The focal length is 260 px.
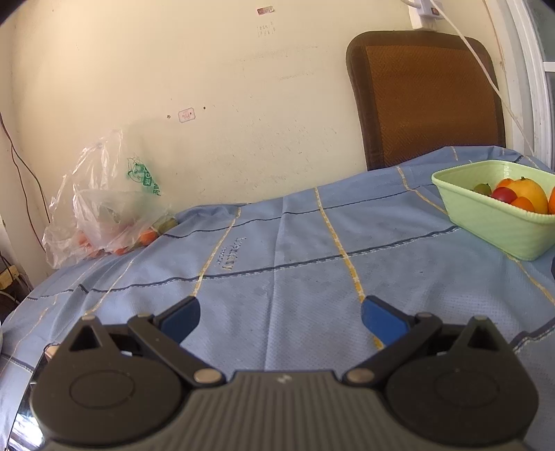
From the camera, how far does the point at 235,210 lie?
502mm

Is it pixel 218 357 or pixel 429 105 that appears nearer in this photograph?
pixel 218 357

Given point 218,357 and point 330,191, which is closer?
point 218,357

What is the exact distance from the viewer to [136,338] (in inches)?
2.97

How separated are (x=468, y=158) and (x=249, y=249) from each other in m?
0.474

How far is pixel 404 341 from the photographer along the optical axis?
0.072 metres

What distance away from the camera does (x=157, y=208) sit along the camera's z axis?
469 mm

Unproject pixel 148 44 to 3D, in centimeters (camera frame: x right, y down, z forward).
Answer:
(-27.7, -39.8, 36.2)

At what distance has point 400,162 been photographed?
0.457 meters

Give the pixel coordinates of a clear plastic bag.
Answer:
(104, 204)

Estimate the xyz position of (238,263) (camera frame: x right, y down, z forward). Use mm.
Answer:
(-53, 28, 293)

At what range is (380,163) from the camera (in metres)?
0.461

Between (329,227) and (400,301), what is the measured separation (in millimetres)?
165

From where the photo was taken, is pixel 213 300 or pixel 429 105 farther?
pixel 429 105

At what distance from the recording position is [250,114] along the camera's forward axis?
1.449 ft

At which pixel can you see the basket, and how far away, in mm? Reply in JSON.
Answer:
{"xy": [492, 222], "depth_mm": 183}

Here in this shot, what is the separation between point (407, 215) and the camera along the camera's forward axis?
29.8 centimetres

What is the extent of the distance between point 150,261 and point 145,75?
37.9cm

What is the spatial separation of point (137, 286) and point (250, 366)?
0.213m
